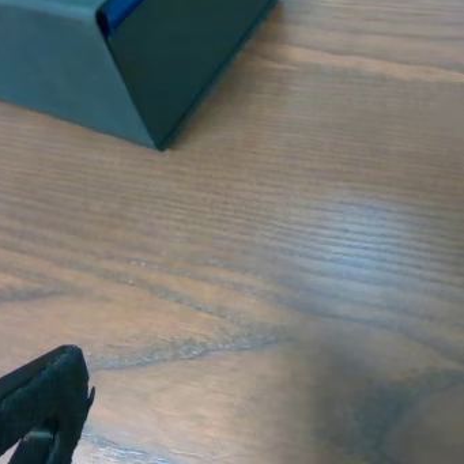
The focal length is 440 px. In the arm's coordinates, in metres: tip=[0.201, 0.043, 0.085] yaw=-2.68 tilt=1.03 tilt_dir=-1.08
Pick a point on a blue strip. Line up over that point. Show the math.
Blue strip: at (125, 0)
Going straight down, the gripper lands at: (308, 443)
Gap right in the picture ≈ -0.080 m
Gap up in the picture ≈ 0.170 m
Picture right, in the arm's axes = (cos(yaw), sin(yaw)) = (cos(-2.68), sin(-2.68)) = (-0.895, -0.445)
Picture up, in the arm's axes = (-sin(yaw), cos(yaw)) = (0.445, -0.895)
Move = gap right · picture right + gap up · picture up = -0.080 · (-0.895, -0.445) + 0.170 · (0.445, -0.895) = (0.147, -0.117) m
Target = tip + move = (0.201, 0.043) + (0.147, -0.117) = (0.348, -0.074) m
Distance to move = √(0.147² + (-0.117)²) = 0.188 m
Lined up to begin with (within 0.02 m)? 0.188 ≥ 0.02, so no
